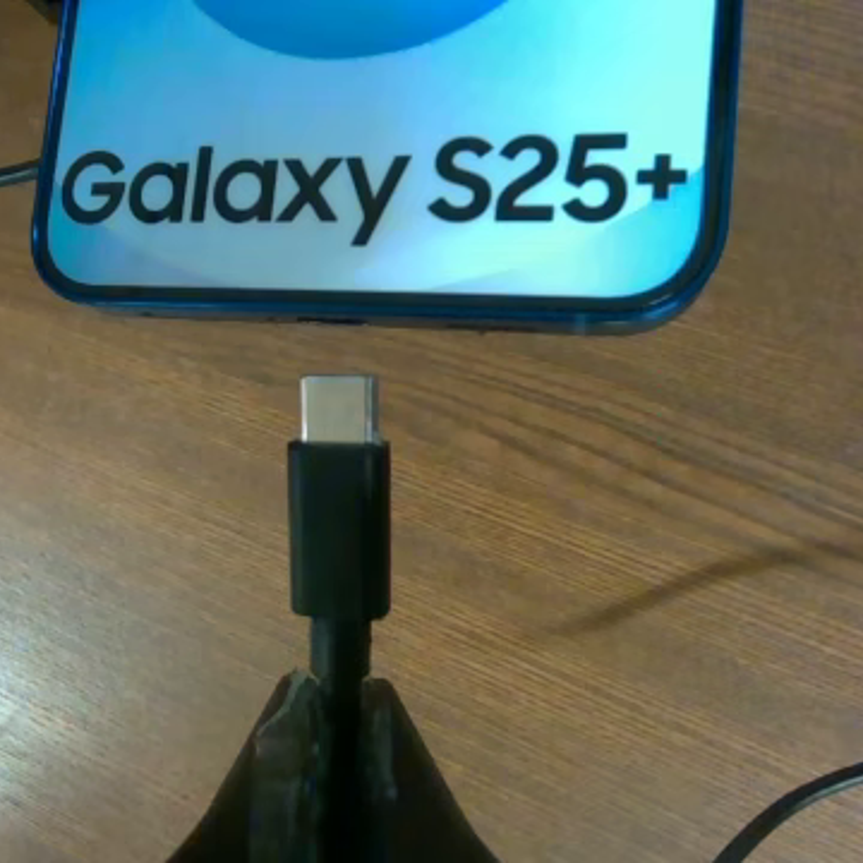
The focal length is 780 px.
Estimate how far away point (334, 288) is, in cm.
8.3
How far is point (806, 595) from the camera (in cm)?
27.1
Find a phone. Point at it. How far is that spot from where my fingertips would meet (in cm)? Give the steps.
Where the fingertips would meet: at (346, 714), depth ~ 9.5 cm
Phone: at (442, 164), depth ~ 8.2 cm
Forward = object depth - fingertip depth = 8.2 - 9.5 = -1.3 cm
Right of the fingertips ~ 1.0 cm
Down from the fingertips ~ -6.3 cm
Total distance = sqrt(forward**2 + right**2 + down**2) = sqrt((-1.3)**2 + 1.0**2 + (-6.3)**2) = 6.5 cm
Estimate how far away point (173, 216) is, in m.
0.089
